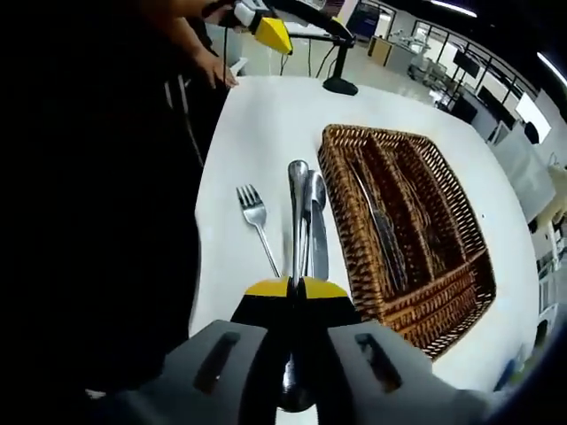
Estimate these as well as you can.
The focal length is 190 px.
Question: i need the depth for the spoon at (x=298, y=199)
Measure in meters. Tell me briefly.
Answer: The estimated depth of the spoon at (x=298, y=199) from the camera is 0.162 m.

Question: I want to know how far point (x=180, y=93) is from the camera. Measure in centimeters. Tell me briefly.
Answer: Relative to the camera, point (x=180, y=93) sits at a depth of 38.0 cm.

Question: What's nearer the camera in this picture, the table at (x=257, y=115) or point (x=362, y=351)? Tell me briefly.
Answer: Weighing the table at (x=257, y=115) against point (x=362, y=351) for camera distance, the nearer is point (x=362, y=351).

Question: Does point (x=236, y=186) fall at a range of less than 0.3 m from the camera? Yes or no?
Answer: yes

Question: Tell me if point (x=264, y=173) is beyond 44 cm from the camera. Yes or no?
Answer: no

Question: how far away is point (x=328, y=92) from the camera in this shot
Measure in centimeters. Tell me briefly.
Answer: Measured from the camera, point (x=328, y=92) is 44.1 cm away.

